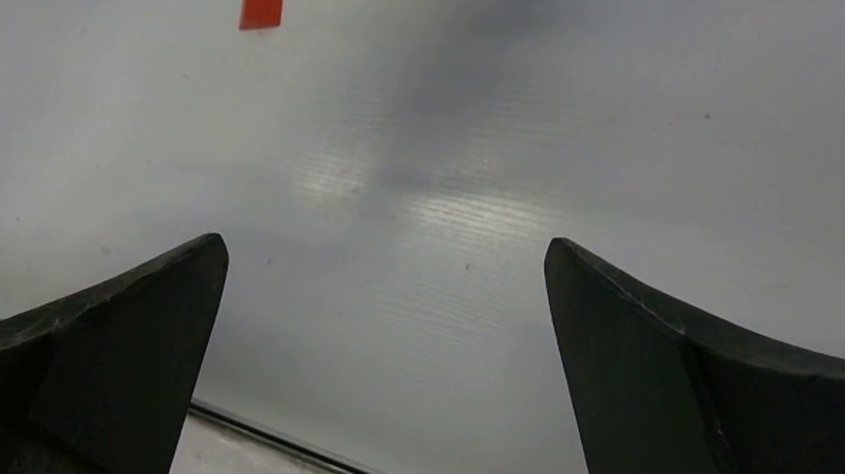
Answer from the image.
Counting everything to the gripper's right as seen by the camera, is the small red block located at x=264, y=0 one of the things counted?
No.
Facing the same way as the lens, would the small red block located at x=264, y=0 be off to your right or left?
Left.
